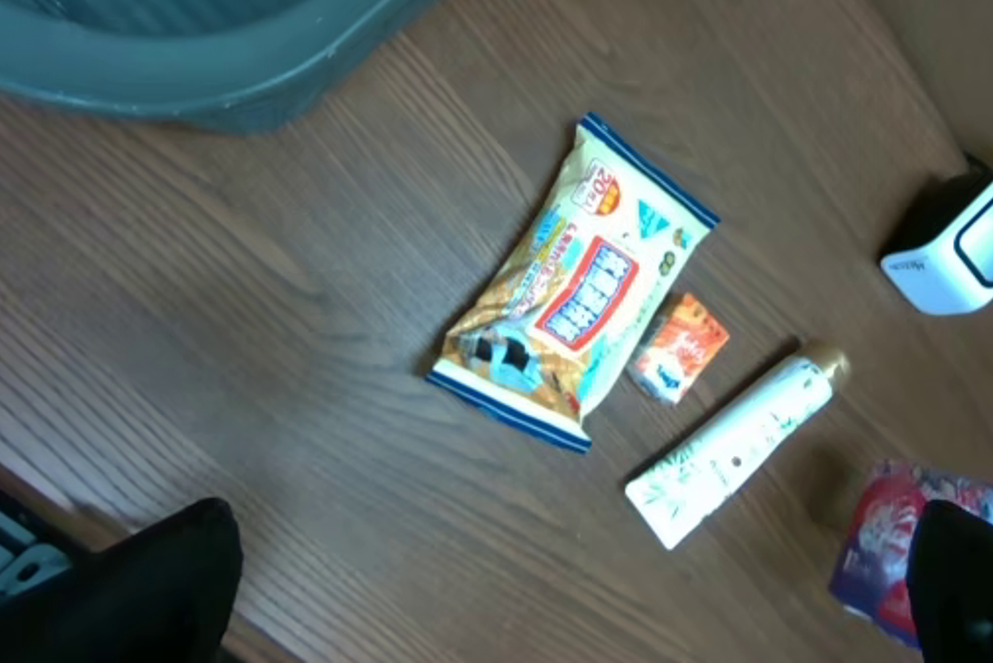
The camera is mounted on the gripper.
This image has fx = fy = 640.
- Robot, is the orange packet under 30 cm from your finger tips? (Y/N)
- N
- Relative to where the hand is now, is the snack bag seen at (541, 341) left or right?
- Aligning the TCP with the snack bag seen at (541, 341) requires a shift to the left.
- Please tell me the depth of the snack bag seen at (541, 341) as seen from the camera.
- Relative to the camera, the snack bag seen at (541, 341) sits at a depth of 46.2 cm.
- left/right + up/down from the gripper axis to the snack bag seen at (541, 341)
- The in-plane displacement from the gripper axis to the snack bag seen at (541, 341) amounts to 1.6 cm left and 15.1 cm down.
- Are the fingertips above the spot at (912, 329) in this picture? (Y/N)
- N.
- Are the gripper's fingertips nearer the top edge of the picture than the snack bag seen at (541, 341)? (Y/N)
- N.
